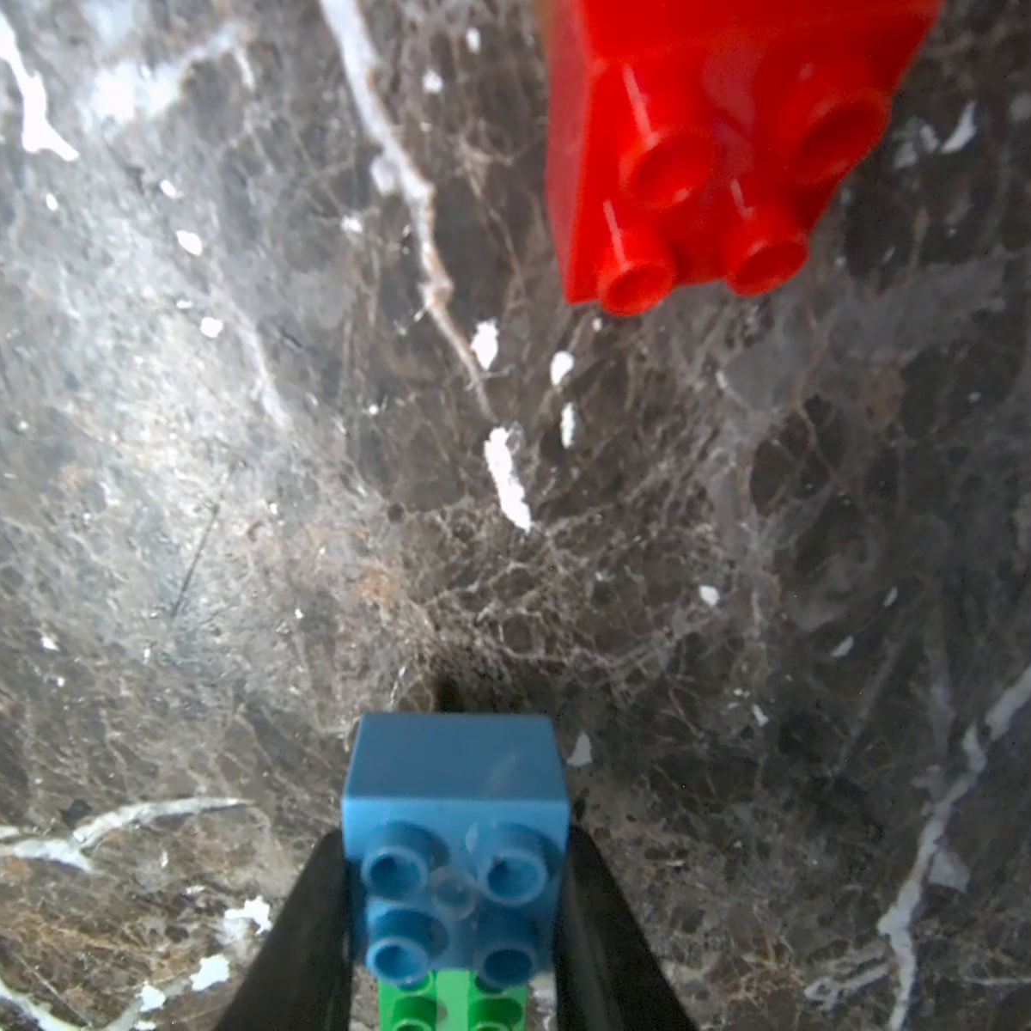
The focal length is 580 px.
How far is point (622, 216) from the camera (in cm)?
6.7
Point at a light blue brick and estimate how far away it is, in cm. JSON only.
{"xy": [454, 792], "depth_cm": 8.2}
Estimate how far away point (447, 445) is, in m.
0.103
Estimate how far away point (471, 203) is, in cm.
9.0
